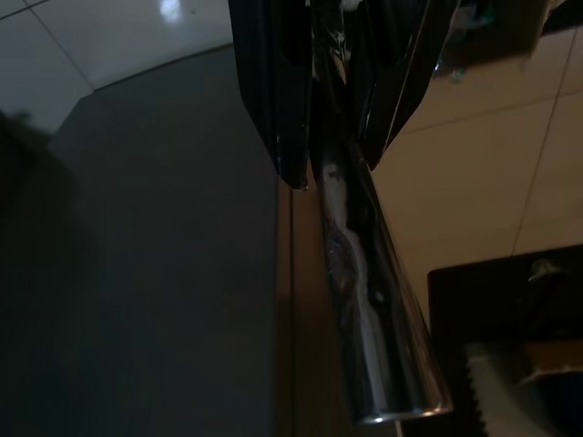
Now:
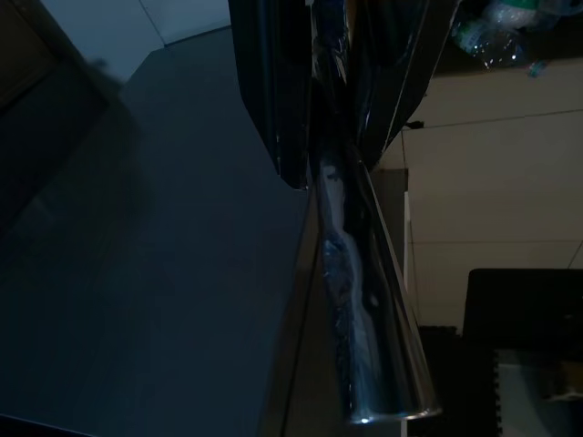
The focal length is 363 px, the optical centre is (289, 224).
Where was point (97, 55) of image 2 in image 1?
[17, 108]
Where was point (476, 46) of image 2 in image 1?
hidden
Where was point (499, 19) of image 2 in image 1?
hidden
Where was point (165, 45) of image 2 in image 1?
[95, 90]
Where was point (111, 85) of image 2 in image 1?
[38, 137]
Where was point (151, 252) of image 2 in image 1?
[111, 303]
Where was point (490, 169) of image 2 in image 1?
[430, 174]
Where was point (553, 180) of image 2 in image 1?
[486, 176]
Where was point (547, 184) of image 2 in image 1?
[481, 180]
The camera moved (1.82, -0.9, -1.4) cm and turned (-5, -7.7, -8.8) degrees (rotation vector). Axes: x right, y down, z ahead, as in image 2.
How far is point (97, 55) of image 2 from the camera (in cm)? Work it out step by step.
Same point in image 1: (17, 108)
Lens distortion: small
Without the rotation = (17, 108) rotated by (5, 7.7, 8.8) degrees = (100, 48)
Disparity in y = 48 - 55 = -7 px, too small to triangulate
Depth by eye ≈ 90.7 cm
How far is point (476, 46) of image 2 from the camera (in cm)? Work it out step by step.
Same point in image 1: hidden, so can't triangulate
Depth by eye ≈ 55.0 cm
